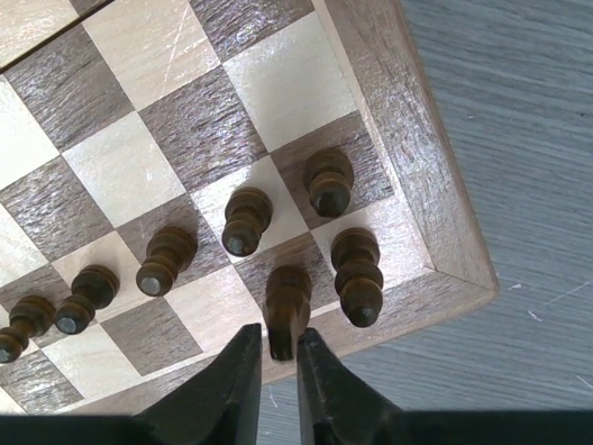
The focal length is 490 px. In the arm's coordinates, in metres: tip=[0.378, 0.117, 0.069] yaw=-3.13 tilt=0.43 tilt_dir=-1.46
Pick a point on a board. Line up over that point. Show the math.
Board: pixel (174, 103)
Spot straight below the gripper: (276, 327)
Gap right in the picture ~ -0.032 m
Gap up in the picture ~ 0.063 m
Picture right, in the arm's axes = (cos(yaw), sin(yaw)) = (cos(-3.13), sin(-3.13)) = (-1.000, -0.012)
Picture up, in the arm's axes = (-sin(yaw), cos(yaw)) = (0.012, -1.000)
Move = gap right * picture right + gap up * picture up = -0.032 * (-1.000, -0.012) + 0.063 * (0.012, -1.000) = (0.033, -0.063) m
New position = tip + move = (0.378, 0.117) + (0.033, -0.063) = (0.411, 0.054) m
Distance to move = sqrt(0.033**2 + (-0.063)**2) = 0.071 m
Lined up before moving (within 0.02 m)? 0.071 >= 0.02, so no
